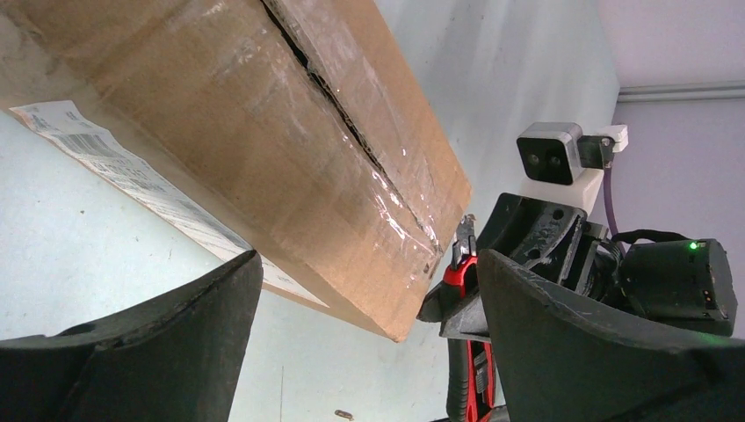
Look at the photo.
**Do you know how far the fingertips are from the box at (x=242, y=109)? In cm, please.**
7.2 cm away.

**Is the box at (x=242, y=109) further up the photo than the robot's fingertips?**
Yes.

